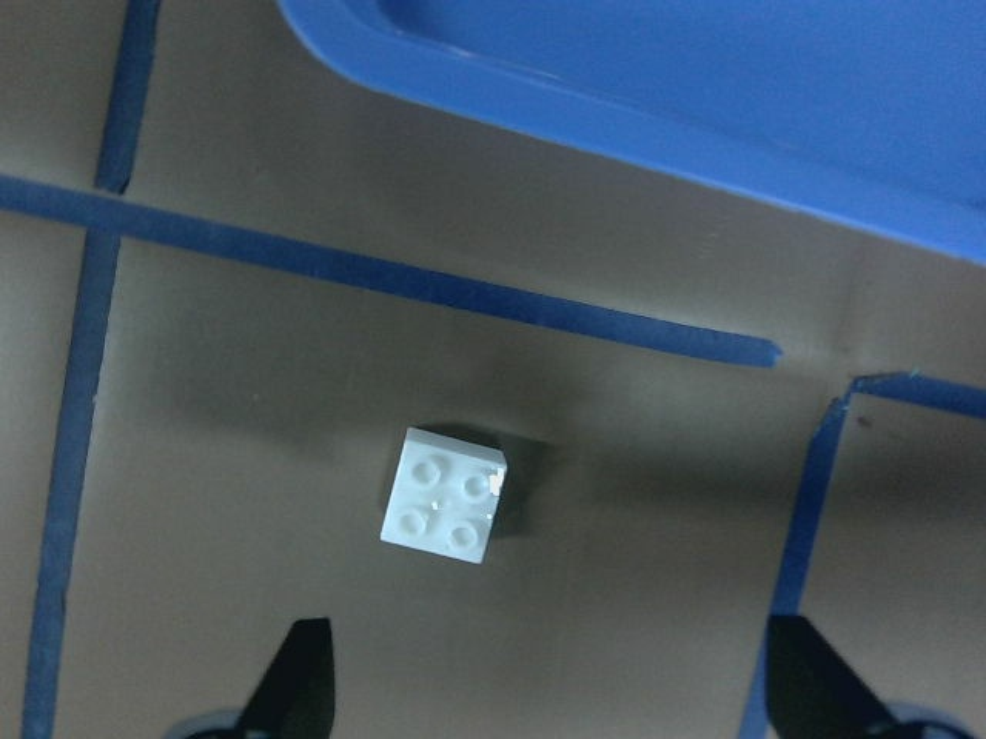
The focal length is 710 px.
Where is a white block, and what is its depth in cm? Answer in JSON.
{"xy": [450, 478], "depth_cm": 21.6}
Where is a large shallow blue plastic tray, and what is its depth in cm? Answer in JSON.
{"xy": [829, 108], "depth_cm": 22.5}
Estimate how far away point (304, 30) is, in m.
0.181
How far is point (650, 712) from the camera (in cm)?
24.6
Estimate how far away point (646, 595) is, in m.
0.240
